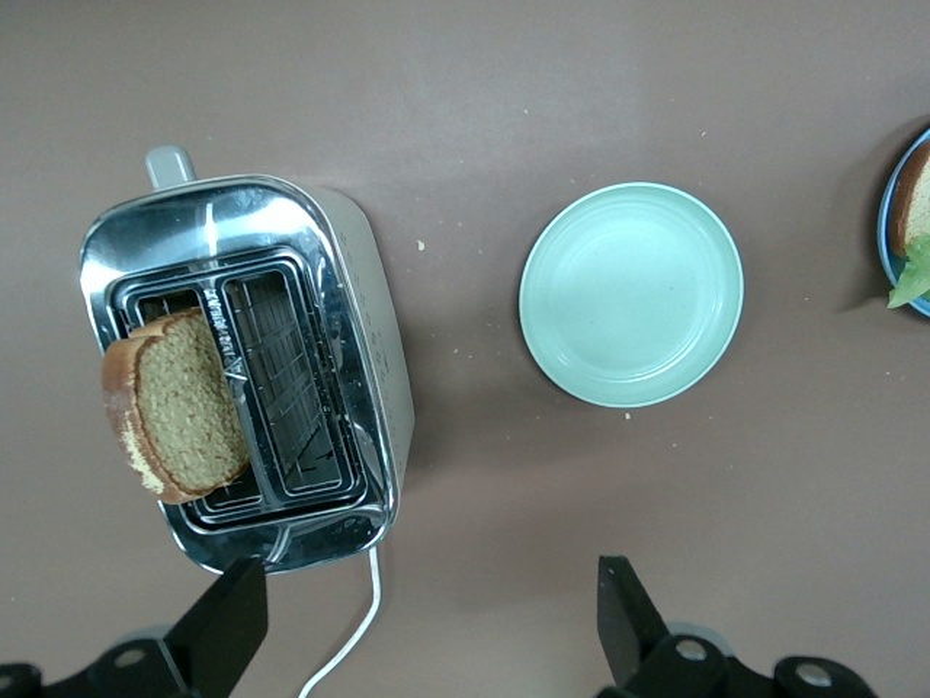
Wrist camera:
1. If the gripper ignored the item closer to the image's bottom edge, which of the toaster @ column 276, row 258 or the bread slice @ column 166, row 391 would it pick?
The toaster
2. If the arm reached for the image centre instead of the toaster @ column 276, row 258, which way would it need to shift to reach the toaster @ column 276, row 258, right or left?
Left
3. Scanning the photo bottom row first and moving up, which gets encountered later, the bread slice @ column 166, row 391 or the toaster @ column 276, row 258?
The toaster
